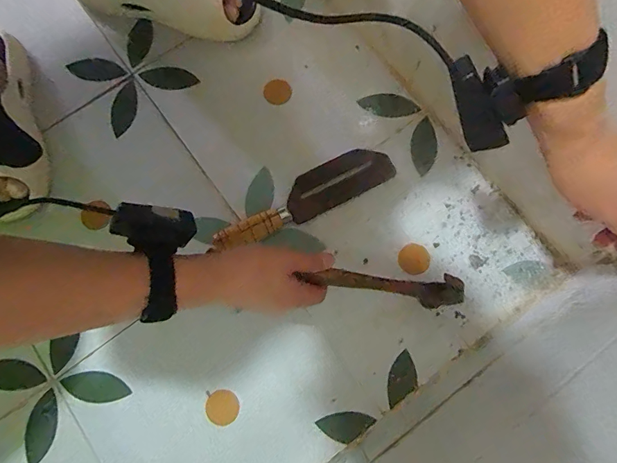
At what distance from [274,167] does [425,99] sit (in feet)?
0.743

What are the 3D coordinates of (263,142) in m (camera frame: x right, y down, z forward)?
(-0.063, -0.125, 0.560)

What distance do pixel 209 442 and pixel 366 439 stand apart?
0.187 metres

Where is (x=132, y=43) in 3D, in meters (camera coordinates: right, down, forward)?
(-0.259, -0.277, 0.587)

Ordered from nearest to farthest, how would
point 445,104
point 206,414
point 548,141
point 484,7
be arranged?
point 484,7 < point 548,141 < point 206,414 < point 445,104

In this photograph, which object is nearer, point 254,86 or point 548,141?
point 548,141

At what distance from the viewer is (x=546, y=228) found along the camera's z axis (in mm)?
492

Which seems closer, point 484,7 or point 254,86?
point 484,7

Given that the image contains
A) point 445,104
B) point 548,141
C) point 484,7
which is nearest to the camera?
point 484,7

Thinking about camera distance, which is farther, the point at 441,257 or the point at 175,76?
the point at 175,76

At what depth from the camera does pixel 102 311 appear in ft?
1.046

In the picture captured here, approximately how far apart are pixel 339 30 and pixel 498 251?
1.246 ft

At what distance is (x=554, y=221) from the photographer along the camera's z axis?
0.476 metres

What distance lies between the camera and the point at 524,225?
52.0 centimetres

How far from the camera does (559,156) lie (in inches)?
12.05

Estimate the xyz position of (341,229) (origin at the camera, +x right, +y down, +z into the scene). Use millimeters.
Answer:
(43, -2, 522)

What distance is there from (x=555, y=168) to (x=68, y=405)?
0.578 metres

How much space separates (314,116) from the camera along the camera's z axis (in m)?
0.563

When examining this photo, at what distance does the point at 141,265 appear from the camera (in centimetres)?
34.9

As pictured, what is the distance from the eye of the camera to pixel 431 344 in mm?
491

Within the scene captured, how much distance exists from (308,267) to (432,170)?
24.0cm

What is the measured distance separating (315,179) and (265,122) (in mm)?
113

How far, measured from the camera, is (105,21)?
23.20 inches
